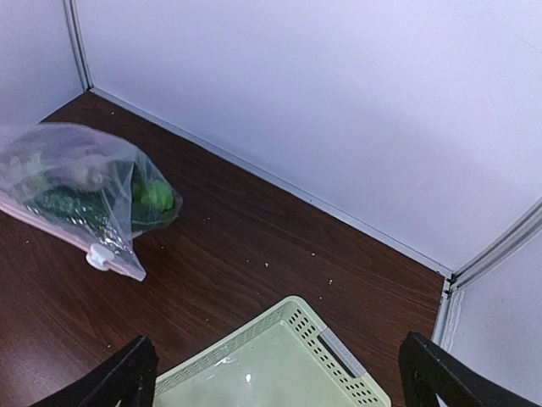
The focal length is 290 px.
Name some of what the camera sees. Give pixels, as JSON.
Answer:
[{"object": "slider", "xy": [99, 257]}, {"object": "bag", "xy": [72, 182]}]

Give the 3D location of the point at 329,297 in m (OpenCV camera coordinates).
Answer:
(0.089, 0.157, 0.452)

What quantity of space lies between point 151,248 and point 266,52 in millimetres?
383

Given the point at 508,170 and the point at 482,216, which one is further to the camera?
the point at 482,216

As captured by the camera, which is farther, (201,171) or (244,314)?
(201,171)

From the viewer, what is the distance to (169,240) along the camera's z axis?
1.557 ft

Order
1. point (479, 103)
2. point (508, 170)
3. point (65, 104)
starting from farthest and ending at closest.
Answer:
point (65, 104) → point (508, 170) → point (479, 103)

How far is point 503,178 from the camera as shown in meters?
0.35

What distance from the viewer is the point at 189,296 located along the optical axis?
1.378 feet

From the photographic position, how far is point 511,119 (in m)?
0.29

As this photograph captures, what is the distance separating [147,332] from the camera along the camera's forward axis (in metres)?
0.37

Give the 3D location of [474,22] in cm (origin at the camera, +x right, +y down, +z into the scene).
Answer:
(24.6, -22.1, 24.7)

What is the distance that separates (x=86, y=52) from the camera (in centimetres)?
67.0

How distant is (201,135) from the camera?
25.49 inches

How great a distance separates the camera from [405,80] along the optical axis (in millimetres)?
351

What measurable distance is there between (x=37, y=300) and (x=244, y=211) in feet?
1.39

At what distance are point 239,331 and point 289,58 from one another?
40.3 cm

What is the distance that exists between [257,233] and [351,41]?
35.2 centimetres
